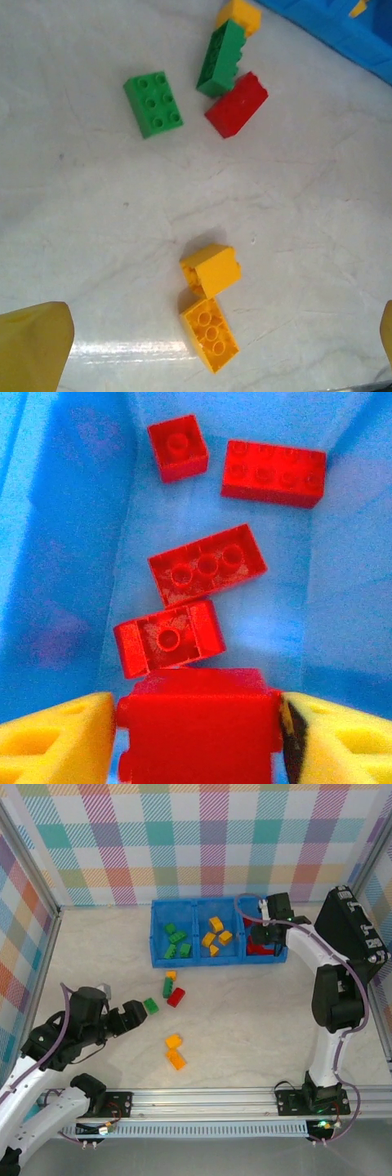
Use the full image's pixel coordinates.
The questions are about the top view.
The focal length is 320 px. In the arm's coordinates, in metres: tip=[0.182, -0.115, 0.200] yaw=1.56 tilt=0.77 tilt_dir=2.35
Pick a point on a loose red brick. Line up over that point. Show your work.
Loose red brick: pixel (237, 104)
Where the gripper would land: (89, 256)
Error right in the picture ~ 0.125 m
Error up in the picture ~ 0.134 m
Picture right, in the arm's axes = (cos(yaw), sin(yaw)) = (cos(1.56), sin(1.56)) = (0.011, 1.000)
Picture up, in the arm's axes = (-sin(yaw), cos(yaw)) = (-1.000, 0.011)
Move = error right * picture right + error up * picture up = 0.125 * (0.011, 1.000) + 0.134 * (-1.000, 0.011) = (-0.133, 0.126) m
New position = tip + move = (0.182, -0.115) + (-0.133, 0.126) = (0.049, 0.011) m
Distance to move = sqrt((-0.133)**2 + 0.126**2) = 0.183 m
Lined up before moving (within 0.02 m)? 0.183 >= 0.02, so no
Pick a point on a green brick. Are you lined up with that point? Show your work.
Green brick: pixel (154, 103)
Where the gripper would land: (89, 256)
Error right in the picture ~ 0.043 m
Error up in the picture ~ 0.120 m
Picture right, in the arm's axes = (cos(yaw), sin(yaw)) = (cos(1.56), sin(1.56)) = (0.011, 1.000)
Picture up, in the arm's axes = (-sin(yaw), cos(yaw)) = (-1.000, 0.011)
Move = error right * picture right + error up * picture up = 0.043 * (0.011, 1.000) + 0.120 * (-1.000, 0.011) = (-0.120, 0.044) m
New position = tip + move = (0.182, -0.115) + (-0.120, 0.044) = (0.062, -0.071) m
Distance to move = sqrt((-0.120)**2 + 0.044**2) = 0.128 m
Lined up (within 0.02 m)? 0.128 >= 0.02, so no
